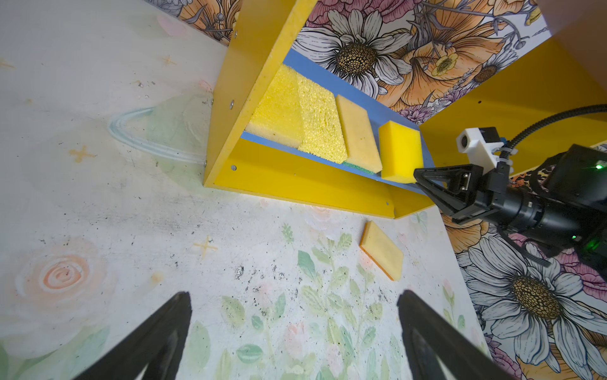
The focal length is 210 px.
Q: How far would the fingers have to move in a straight line to touch the pale yellow sponge seen at (378, 246)? [cm] A rough figure will do. Don't use digits.
A: Forty-three centimetres.
